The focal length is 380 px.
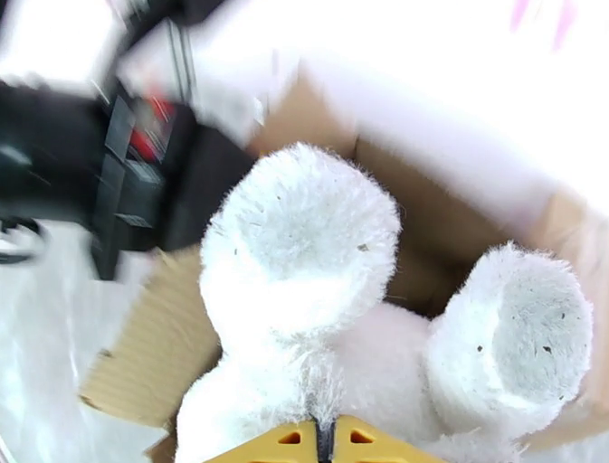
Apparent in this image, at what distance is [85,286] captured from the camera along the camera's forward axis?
45.4 centimetres

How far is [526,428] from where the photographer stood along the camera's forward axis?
0.282 ft

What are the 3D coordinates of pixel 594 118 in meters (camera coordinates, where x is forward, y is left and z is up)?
(0.325, -0.332, 0.134)

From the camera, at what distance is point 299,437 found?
75 mm

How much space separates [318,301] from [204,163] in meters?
0.09

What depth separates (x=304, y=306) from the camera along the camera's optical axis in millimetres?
90

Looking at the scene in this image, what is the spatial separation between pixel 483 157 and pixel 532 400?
45.1 cm

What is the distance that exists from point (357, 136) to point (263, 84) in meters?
0.45

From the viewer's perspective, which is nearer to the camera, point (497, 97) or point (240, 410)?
point (240, 410)

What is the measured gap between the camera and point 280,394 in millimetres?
87

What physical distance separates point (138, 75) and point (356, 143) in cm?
59.7

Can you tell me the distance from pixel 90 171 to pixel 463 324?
0.14m

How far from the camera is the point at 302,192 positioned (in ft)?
0.31

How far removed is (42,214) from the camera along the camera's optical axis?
0.392ft

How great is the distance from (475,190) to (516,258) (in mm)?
454

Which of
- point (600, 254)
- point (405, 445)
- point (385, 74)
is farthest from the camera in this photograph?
point (385, 74)

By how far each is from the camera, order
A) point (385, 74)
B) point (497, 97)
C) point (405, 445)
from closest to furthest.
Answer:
point (405, 445), point (497, 97), point (385, 74)

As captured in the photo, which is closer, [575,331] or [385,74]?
[575,331]

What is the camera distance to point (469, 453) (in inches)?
3.28

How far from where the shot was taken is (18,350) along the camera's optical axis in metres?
0.39

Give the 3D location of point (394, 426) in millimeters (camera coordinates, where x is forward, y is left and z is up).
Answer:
(89, -23, -51)

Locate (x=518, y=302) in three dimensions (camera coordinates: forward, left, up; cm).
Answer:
(9.4, -6.0, -2.0)

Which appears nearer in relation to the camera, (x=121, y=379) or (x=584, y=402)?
(x=121, y=379)
